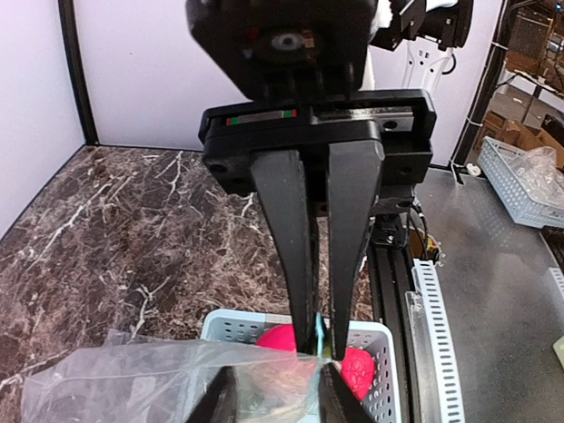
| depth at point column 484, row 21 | 495 mm. |
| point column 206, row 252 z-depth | 492 mm. |
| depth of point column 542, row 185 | 628 mm. |
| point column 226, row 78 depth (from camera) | 655 mm. |
